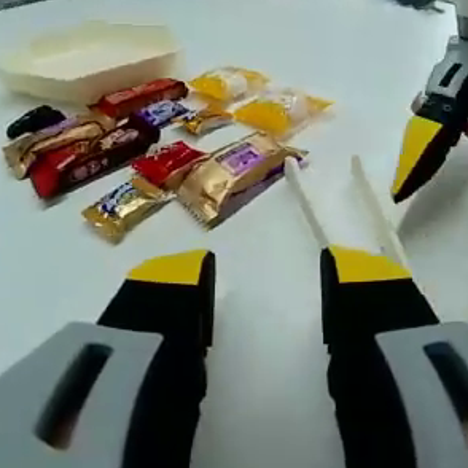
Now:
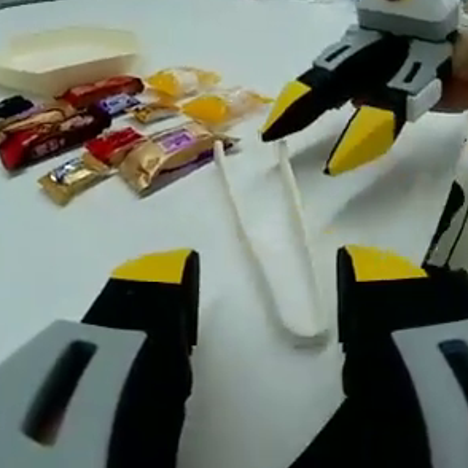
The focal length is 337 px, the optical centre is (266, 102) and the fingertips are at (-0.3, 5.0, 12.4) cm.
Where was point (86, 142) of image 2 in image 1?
[133, 160]
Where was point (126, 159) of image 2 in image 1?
[185, 183]
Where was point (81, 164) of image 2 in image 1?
[133, 192]
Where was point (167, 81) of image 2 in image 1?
[214, 85]
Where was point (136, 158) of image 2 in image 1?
[197, 181]
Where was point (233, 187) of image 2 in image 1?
[317, 212]
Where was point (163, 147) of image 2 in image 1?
[229, 167]
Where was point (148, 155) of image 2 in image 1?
[213, 178]
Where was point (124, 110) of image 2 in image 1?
[171, 120]
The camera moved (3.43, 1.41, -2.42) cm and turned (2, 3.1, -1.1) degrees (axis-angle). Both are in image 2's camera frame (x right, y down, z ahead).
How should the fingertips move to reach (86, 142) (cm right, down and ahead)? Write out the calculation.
In image 1: (133, 160)
Lens distortion: noticeable, but triangulation still works here
With the camera's turn undone = (133, 160) rotated by (-2, -3.1, 1.1) degrees = (109, 171)
Shift in y = 171 − 142 = 29 px
Pixels from centre = 171 − 102 = 69 px
Depth = (focal length × move down − pixels from centre × move ahead) / shift = (337 × 1.41 − 69 × (-2.42)) / 29 = (475.17 − (-166.98)) / 29 = 642.15 / 29 = 22.1 cm
Right of the camera ≈ -13.2 cm
Down from the camera ≈ 2.9 cm
Offset = (right, down, depth) − fingertips = (-13.2, 2.9, 22.1) − (-0.3, 5.0, 12.4) = (-12.9, -2.1, 9.7) cm
If I closed now, would that point be between the fingertips? no
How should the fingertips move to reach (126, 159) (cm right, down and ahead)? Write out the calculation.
In image 1: (185, 183)
Lens distortion: too large to triangulate
Estimated depth ≈ 20.1 cm
Right of the camera ≈ -9.0 cm
Down from the camera ≈ 3.7 cm
Offset = (right, down, depth) − fingertips = (-9.0, 3.7, 20.1) − (-0.3, 5.0, 12.4) = (-8.7, -1.3, 7.7) cm
If I closed now, would that point be between the fingertips? no
